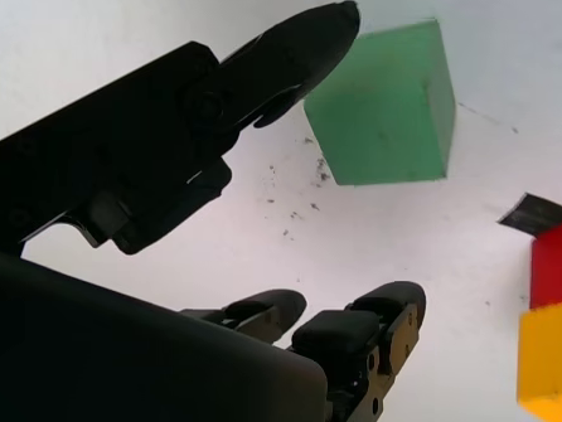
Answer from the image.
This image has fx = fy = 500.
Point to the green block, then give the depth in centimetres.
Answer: (384, 101), 19 centimetres
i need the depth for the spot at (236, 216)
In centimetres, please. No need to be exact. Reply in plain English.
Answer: Somewhere near 36 centimetres.
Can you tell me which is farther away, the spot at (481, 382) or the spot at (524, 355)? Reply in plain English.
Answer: Looks like the spot at (481, 382).
